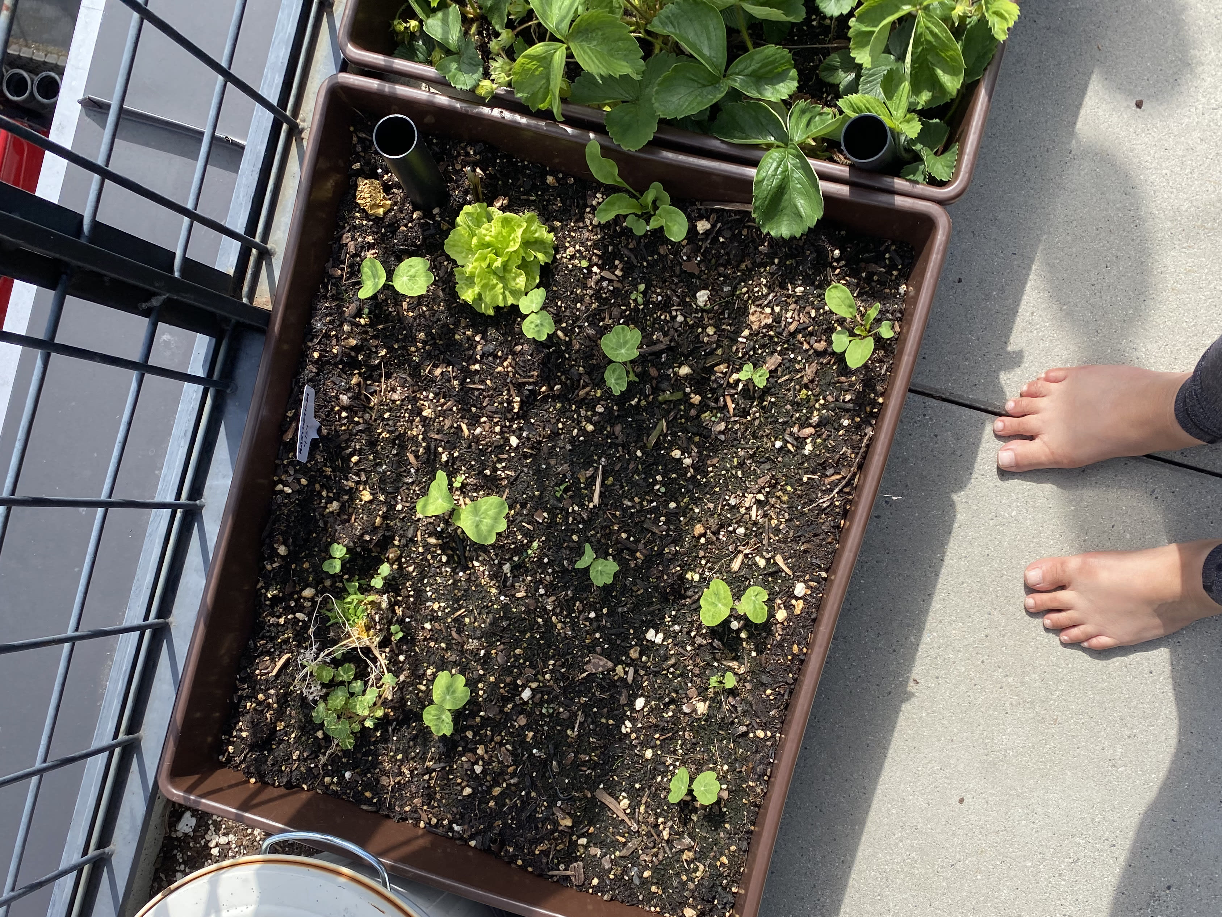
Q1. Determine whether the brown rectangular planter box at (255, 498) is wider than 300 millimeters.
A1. Yep

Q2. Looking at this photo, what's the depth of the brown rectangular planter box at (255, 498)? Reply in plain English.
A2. The brown rectangular planter box at (255, 498) appears at a camera distance of 32 inches.

